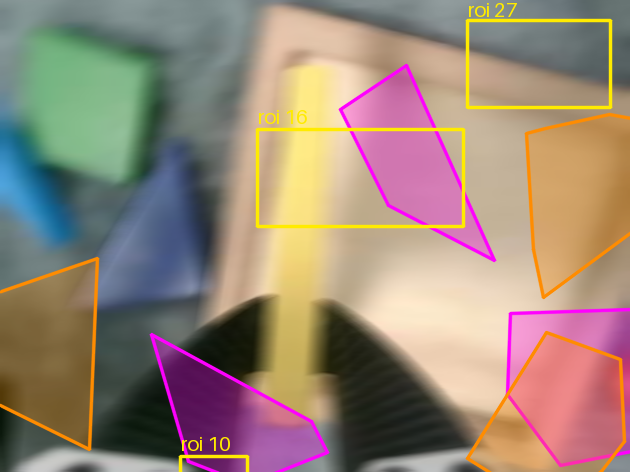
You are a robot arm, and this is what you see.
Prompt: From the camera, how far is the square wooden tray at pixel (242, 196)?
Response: 14.9 cm.

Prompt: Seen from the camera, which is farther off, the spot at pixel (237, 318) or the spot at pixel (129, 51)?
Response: The spot at pixel (129, 51) is farther.

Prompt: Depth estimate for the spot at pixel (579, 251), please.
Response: 14.5 cm or so.

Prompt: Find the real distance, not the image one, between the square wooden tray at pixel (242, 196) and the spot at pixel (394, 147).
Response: About 4.9 cm, straight-line.

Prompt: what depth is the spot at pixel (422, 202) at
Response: I'd estimate 14.7 cm.

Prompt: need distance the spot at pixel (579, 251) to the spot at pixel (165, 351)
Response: I'd say 14.2 cm.

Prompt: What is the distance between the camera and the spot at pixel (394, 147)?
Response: The camera is 14.3 cm from the spot at pixel (394, 147).

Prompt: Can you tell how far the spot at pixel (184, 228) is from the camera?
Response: Close to 15.1 cm.

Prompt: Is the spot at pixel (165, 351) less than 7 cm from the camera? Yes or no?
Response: no

